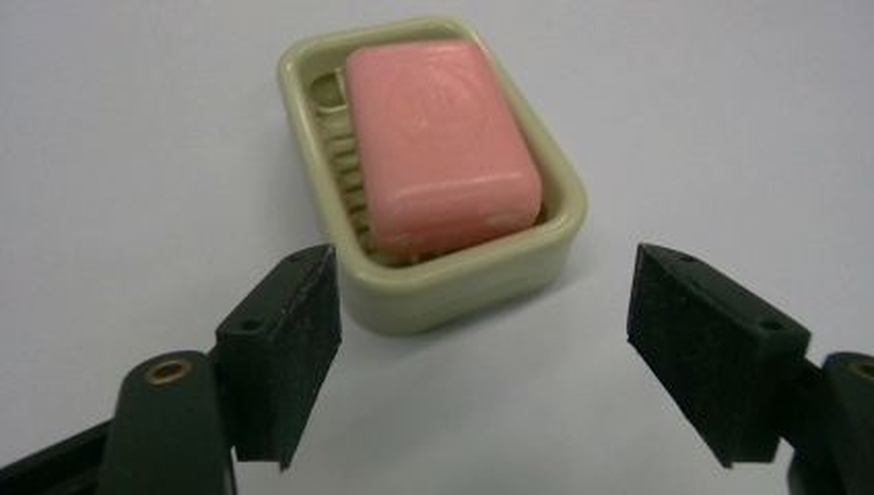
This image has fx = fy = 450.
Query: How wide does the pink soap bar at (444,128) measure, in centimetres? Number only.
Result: 5.2
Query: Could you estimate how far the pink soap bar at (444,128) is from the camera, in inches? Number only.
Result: 5.5
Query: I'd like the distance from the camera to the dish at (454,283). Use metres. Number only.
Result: 0.135
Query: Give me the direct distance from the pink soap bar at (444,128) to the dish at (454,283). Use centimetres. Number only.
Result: 4.8
